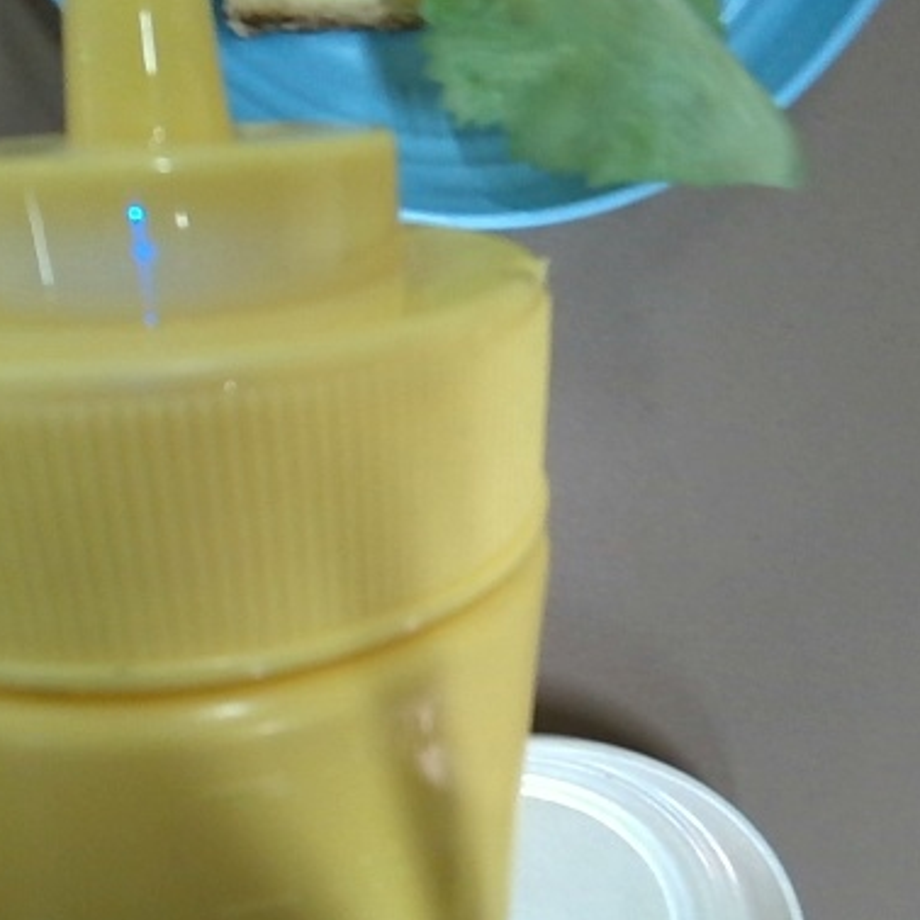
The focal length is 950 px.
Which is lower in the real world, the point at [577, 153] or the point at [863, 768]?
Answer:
It's the point at [863, 768].
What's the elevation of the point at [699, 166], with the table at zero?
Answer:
Its height is 1.6 inches.
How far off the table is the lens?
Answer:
It's 8.8 inches up.
